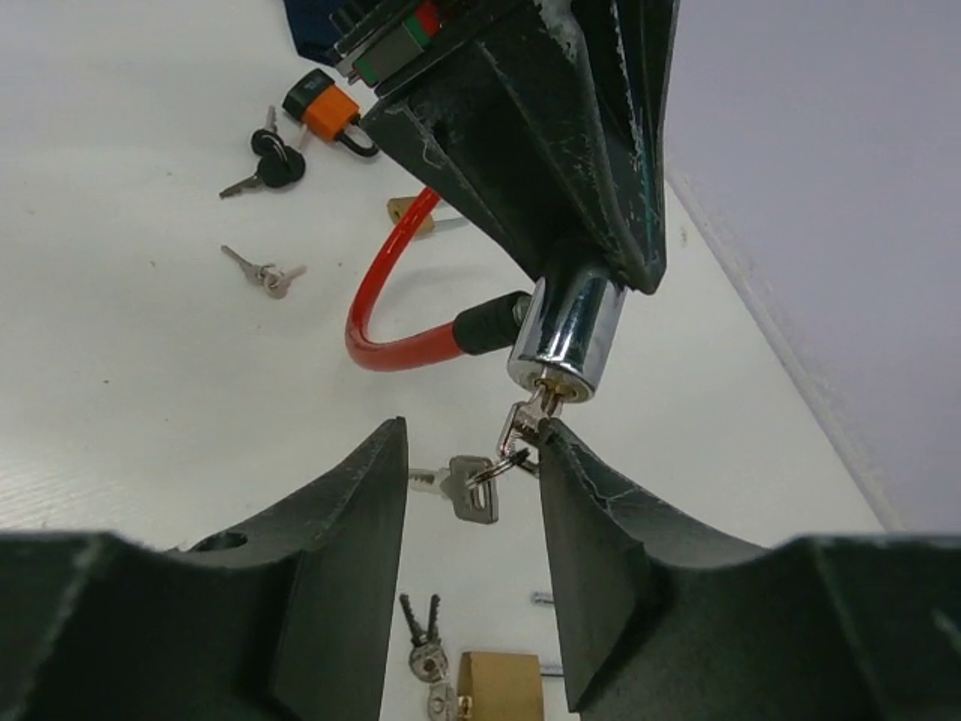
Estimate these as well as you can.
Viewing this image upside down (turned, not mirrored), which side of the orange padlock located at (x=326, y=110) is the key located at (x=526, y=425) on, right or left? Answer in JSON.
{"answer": "left"}
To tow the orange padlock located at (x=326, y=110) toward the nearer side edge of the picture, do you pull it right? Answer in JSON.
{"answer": "no"}
